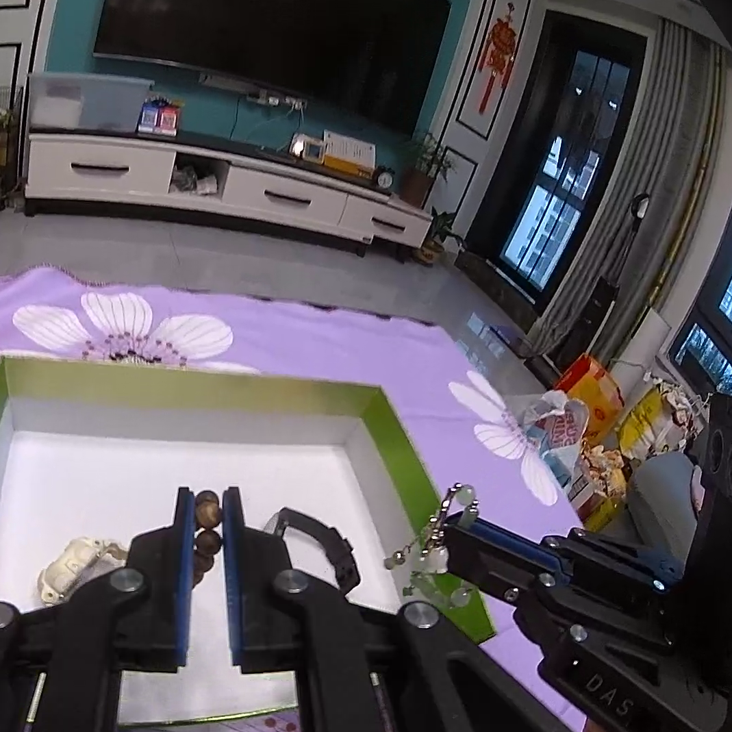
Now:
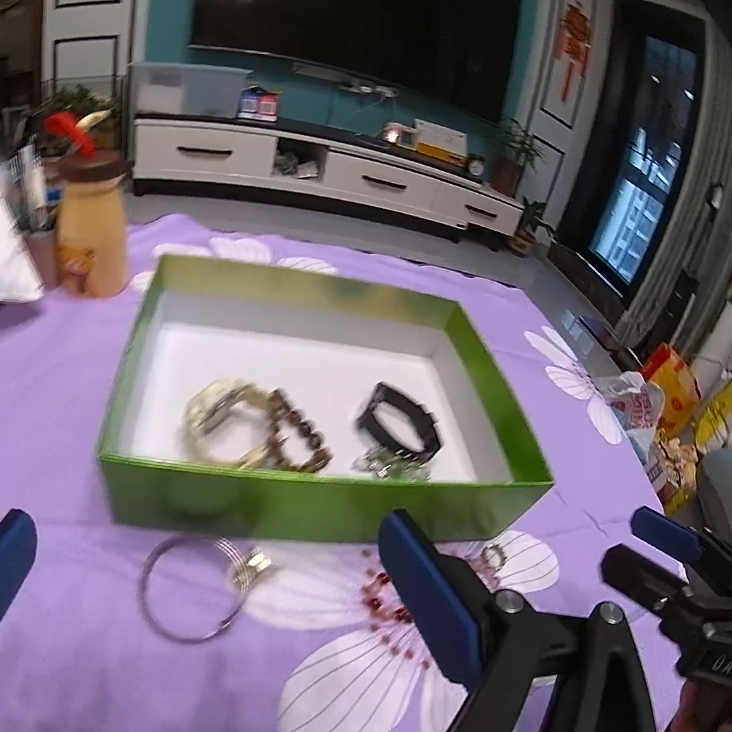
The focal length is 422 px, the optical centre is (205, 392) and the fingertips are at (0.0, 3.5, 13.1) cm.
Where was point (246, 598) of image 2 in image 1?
out of view
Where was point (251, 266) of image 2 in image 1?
[117, 359]
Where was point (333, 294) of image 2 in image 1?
[223, 390]
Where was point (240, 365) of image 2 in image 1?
[109, 489]
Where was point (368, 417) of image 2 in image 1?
[268, 560]
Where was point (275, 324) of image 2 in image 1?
[151, 428]
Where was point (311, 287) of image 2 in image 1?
[195, 384]
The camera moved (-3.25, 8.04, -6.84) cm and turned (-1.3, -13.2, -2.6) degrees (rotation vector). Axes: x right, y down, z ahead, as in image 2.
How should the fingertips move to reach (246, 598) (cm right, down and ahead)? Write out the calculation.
In image 1: out of view, so can't triangulate
Depth by eye ≈ 21.7 cm
Right of the camera ≈ 2.3 cm
Down from the camera ≈ 11.7 cm
From the fingertips = (right, down, depth) - fingertips = (2.3, 11.7, 21.7) - (0.0, 3.5, 13.1) = (2.3, 8.2, 8.6) cm
If I closed now, would that point be between the fingertips? no
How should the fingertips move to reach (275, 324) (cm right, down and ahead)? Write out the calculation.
In image 1: (151, 428)
Lens distortion: small
Corrected for the turn = (151, 428) rotated by (1.3, 13.2, 2.6) degrees = (247, 418)
Parallax in y = 418 - 324 = 94 px
Pixels from centre = 418 - 392 = 26 px
Depth = (focal length × move down - pixels from centre × move ahead) / parallax = (422 × 8.04 - 26 × (-6.84)) / 94 = (3392.88 - (-177.84)) / 94 = 3570.72 / 94 = 38.0 cm
Right of the camera = (x - centre x) × depth / focal length = (275 - 205) × 38.0 / 422 = 6.3 cm
Down from the camera = (y - centre y) × depth / focal length = (324 - 392) × 38.0 / 422 = -6.1 cm
From the fingertips = (right, down, depth) - fingertips = (6.3, -6.1, 38.0) - (0.0, 3.5, 13.1) = (6.3, -9.6, 24.9) cm
If I closed now, would that point be between the fingertips? no
